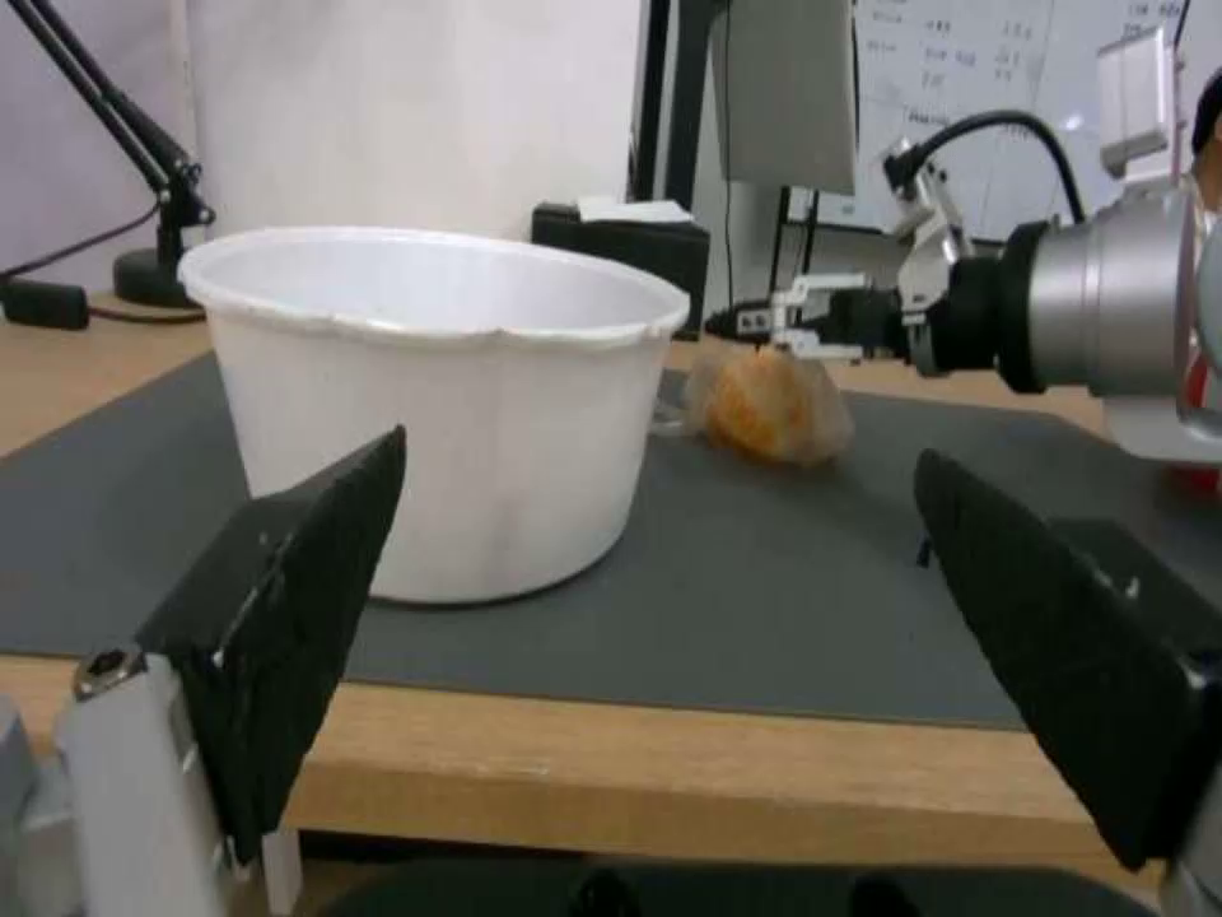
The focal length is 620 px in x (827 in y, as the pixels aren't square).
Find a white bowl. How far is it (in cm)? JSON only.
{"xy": [516, 358], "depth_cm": 21.6}
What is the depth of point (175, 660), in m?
0.070
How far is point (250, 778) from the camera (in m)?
0.074
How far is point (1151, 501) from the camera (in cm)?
46.7
